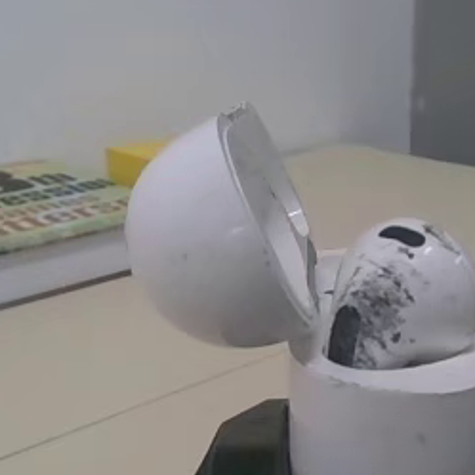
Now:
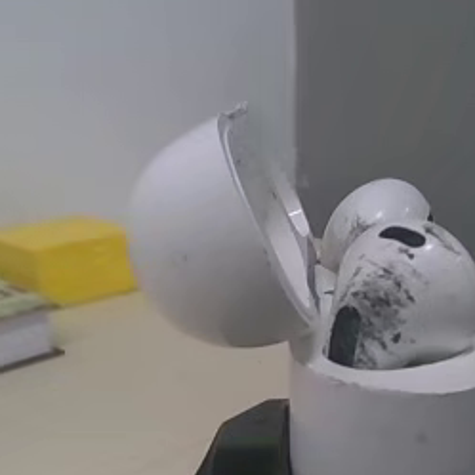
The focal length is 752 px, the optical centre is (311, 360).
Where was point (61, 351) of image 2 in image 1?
hidden
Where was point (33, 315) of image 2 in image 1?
hidden
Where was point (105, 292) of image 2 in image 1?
hidden
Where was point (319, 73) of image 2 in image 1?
out of view
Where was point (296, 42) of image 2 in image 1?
out of view
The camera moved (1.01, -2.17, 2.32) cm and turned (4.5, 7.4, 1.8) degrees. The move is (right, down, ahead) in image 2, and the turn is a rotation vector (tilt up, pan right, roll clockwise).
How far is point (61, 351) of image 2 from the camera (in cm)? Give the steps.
In image 1: hidden, so can't triangulate
Estimated depth ≈ 47.1 cm
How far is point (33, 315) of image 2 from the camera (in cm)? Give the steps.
In image 1: hidden, so can't triangulate
Estimated depth ≈ 45.5 cm
